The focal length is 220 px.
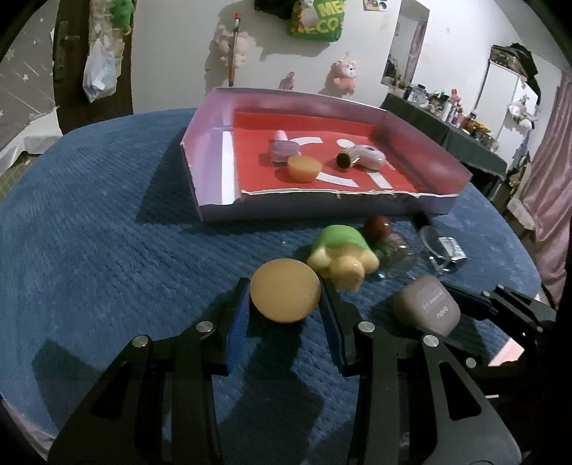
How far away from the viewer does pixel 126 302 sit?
0.110 m

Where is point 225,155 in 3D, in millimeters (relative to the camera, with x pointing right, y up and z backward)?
(-71, 89, -252)

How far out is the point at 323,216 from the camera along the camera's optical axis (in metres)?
0.189

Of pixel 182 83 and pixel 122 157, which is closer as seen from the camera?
pixel 122 157

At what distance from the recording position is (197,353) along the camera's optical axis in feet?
0.203

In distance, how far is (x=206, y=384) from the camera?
0.051 metres

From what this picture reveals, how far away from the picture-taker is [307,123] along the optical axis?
331 mm

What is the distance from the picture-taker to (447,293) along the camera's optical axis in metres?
0.124

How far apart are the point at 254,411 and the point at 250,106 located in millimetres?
358

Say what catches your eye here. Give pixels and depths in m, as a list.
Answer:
- round tan disc (285, 295): 0.112 m
- red floor (259, 170): 0.237 m
- blue cloth (108, 232): 0.144 m
- purple bottle (282, 150): 0.243 m
- tan cup (303, 168): 0.219 m

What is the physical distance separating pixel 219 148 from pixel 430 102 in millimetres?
1811

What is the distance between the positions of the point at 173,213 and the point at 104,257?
0.071m

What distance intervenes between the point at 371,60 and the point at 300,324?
5.670 ft

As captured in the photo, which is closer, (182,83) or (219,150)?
(219,150)

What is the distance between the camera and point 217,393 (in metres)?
0.088

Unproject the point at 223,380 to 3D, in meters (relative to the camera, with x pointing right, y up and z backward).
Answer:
(-0.032, -0.080, -0.094)

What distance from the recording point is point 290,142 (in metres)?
0.256

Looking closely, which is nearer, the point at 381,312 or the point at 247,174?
the point at 381,312
